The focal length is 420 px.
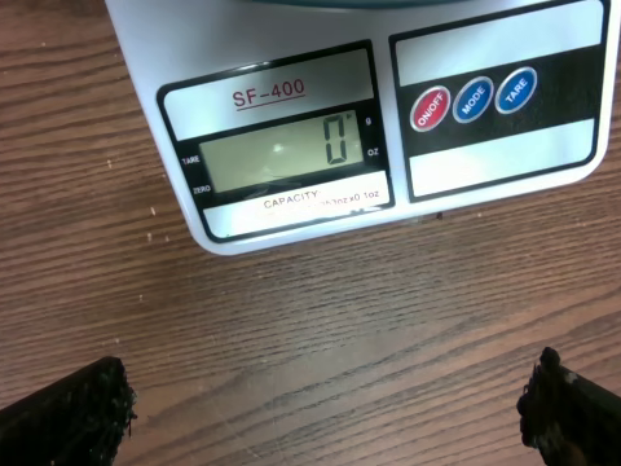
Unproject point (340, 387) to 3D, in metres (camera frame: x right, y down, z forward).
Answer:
(0.014, 0.072, 0.194)

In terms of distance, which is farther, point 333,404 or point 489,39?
point 333,404

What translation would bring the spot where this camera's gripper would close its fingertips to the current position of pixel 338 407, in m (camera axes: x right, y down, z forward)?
(0.008, 0.048, 0.103)

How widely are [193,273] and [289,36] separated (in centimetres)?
9.9

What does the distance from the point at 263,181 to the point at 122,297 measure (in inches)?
3.27

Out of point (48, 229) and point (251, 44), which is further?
point (48, 229)

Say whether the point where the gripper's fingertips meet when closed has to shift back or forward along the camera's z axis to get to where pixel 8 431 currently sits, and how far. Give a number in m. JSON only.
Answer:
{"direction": "back", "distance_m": 0.029}

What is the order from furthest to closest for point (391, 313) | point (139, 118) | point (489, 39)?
point (391, 313)
point (139, 118)
point (489, 39)

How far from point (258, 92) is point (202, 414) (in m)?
0.15

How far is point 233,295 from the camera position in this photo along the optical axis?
0.18 m

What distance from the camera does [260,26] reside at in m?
0.12

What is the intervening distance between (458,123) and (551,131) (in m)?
0.03

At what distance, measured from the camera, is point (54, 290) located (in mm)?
178

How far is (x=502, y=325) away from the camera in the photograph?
7.23 inches

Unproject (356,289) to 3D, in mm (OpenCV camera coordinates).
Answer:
(20, 24, 178)

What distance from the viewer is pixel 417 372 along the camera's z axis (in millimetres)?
191

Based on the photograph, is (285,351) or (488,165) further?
(285,351)

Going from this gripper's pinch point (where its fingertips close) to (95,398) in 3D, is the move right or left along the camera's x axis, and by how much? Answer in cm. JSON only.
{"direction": "left", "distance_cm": 4.8}

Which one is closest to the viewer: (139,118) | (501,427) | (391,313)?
(139,118)

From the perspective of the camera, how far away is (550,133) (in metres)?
0.14

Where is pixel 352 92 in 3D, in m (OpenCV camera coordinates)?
(0.014, -0.045, 0.134)

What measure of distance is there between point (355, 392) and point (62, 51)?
179 millimetres

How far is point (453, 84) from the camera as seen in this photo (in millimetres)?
133

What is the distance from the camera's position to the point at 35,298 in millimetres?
179

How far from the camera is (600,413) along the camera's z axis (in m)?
0.07

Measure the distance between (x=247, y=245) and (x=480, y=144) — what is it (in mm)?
90

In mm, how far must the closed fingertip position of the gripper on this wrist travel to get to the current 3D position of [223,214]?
78
